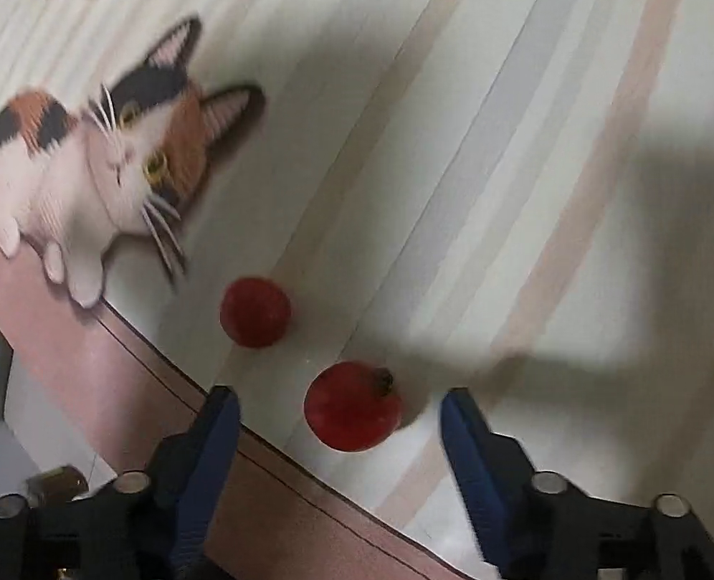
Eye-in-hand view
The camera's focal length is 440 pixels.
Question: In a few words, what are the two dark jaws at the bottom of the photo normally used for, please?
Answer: Gripping and picking up objects

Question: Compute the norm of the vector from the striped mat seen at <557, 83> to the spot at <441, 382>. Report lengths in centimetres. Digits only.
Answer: 12.6

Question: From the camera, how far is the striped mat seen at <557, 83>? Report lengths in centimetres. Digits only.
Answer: 14.9

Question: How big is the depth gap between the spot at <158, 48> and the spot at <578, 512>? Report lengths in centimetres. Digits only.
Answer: 13.5

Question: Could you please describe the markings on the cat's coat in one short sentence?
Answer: The cat has a white coat with black and orange patches.

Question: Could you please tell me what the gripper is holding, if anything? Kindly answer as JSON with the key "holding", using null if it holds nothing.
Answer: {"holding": null}

